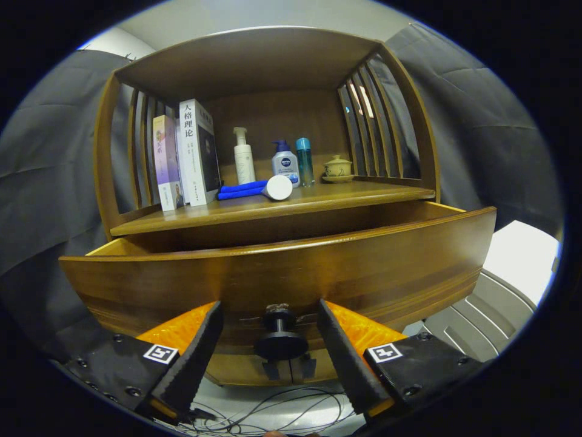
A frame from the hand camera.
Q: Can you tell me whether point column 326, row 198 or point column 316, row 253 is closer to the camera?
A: Point column 316, row 253
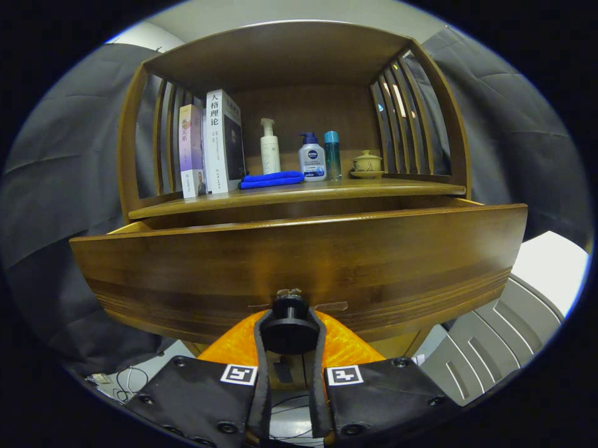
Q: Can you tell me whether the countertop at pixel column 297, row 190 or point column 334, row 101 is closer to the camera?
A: The countertop at pixel column 297, row 190
